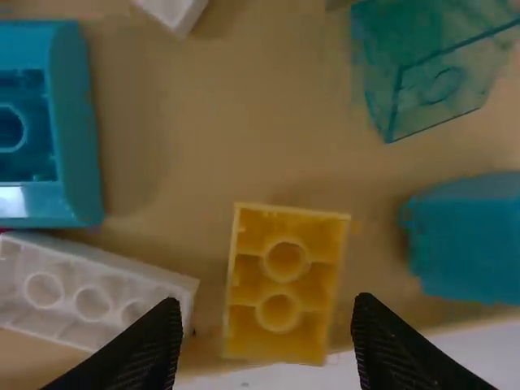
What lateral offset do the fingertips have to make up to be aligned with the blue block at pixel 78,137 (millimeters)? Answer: left by 58
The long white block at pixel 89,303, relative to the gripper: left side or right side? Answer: left
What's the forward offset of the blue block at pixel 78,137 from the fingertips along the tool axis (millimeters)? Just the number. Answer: 24
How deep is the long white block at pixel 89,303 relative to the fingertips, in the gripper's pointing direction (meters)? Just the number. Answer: 0.012
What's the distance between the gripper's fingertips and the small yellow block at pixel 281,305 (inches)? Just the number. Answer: 0.3
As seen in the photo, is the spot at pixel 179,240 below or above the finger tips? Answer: above
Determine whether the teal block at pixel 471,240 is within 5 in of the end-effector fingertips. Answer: yes
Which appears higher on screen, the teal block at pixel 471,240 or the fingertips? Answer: the teal block at pixel 471,240
